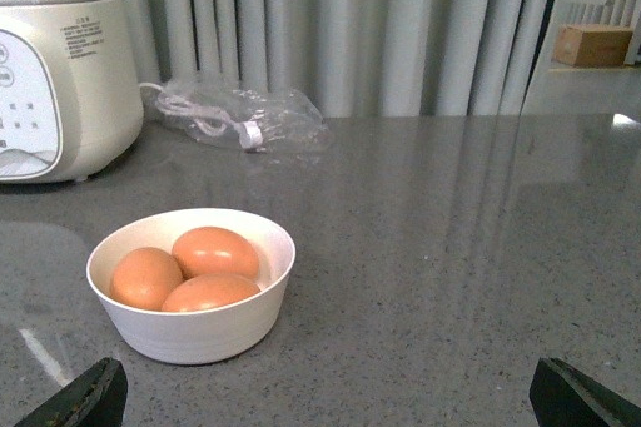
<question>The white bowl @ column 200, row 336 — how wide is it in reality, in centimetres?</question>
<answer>10.5cm</answer>
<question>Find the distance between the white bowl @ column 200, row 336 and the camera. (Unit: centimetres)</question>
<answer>25.3cm</answer>
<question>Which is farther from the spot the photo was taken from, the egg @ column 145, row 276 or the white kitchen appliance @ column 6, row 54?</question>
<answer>the white kitchen appliance</answer>
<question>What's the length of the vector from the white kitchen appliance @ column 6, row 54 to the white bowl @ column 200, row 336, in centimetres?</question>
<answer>31.8cm</answer>
